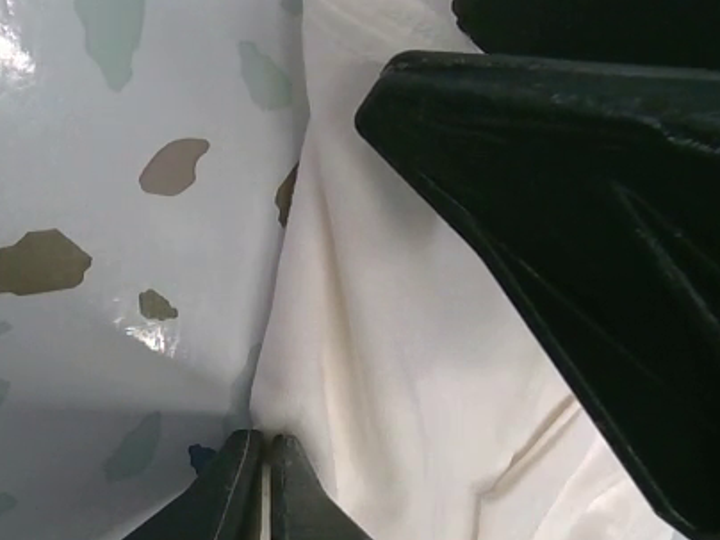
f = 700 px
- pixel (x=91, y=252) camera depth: 11.4 cm.
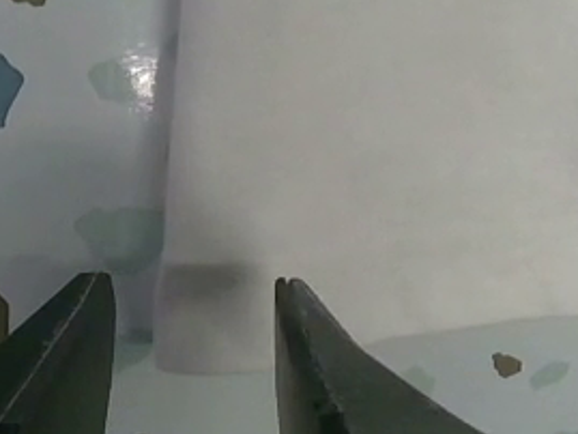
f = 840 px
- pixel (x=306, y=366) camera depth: 10.3 cm.
